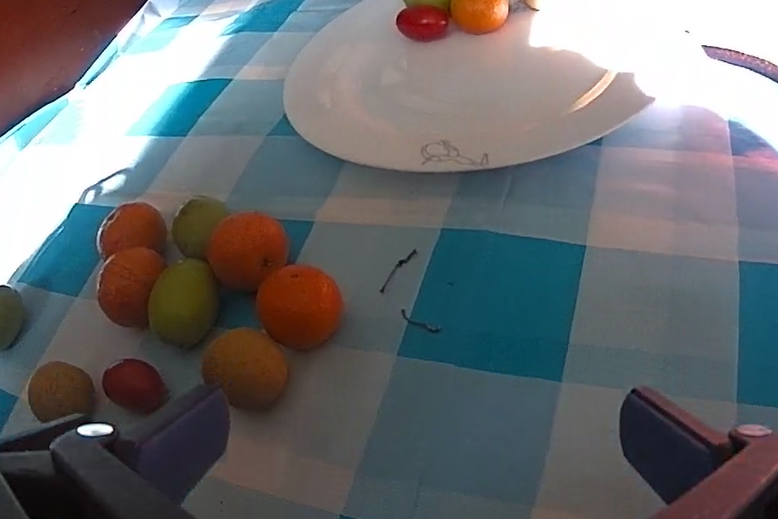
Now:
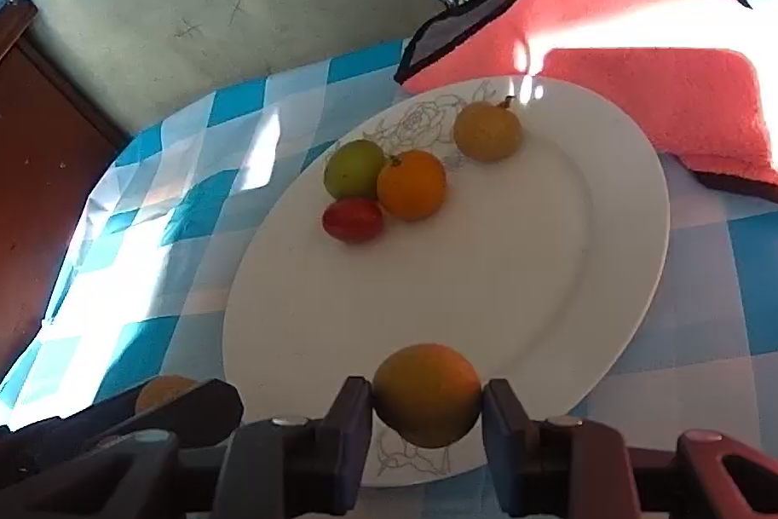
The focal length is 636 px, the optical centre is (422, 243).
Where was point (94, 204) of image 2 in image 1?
[151, 8]
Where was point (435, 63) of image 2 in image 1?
out of view
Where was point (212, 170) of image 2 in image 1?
out of view
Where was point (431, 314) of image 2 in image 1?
[478, 89]
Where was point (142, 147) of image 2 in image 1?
out of view
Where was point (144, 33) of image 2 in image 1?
out of view
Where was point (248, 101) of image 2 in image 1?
out of view
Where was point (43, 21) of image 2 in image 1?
out of view
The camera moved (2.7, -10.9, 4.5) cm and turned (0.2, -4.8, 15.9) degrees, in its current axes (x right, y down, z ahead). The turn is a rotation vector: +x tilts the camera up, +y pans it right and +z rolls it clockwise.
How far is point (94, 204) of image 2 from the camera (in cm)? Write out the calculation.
Match in image 1: (151, 8)
Lens distortion: too large to triangulate
Depth ≈ 48.2 cm
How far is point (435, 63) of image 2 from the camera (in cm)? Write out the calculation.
Match in image 1: out of view, so can't triangulate
Depth ≈ 34.5 cm
